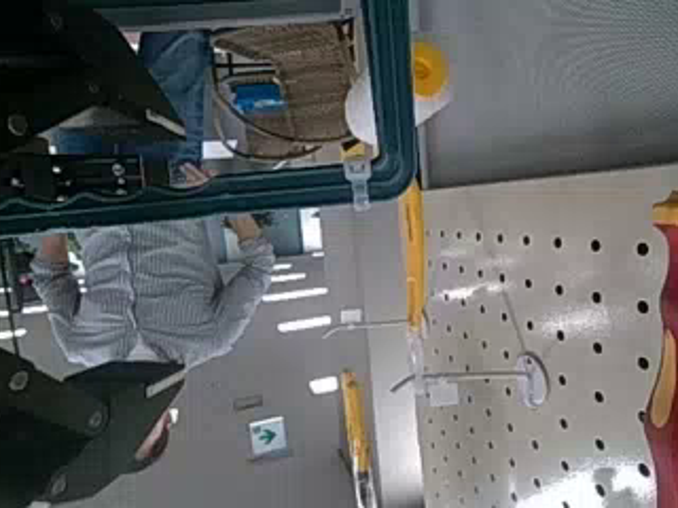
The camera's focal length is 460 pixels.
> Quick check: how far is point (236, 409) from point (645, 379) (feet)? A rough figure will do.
11 feet.
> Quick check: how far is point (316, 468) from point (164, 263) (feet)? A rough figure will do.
7 feet.
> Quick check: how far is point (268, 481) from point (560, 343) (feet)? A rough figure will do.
10 feet.
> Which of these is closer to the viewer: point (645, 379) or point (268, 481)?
Point (645, 379).
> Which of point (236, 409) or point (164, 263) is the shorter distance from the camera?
Point (164, 263).
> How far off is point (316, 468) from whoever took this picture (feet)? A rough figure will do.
10 feet.
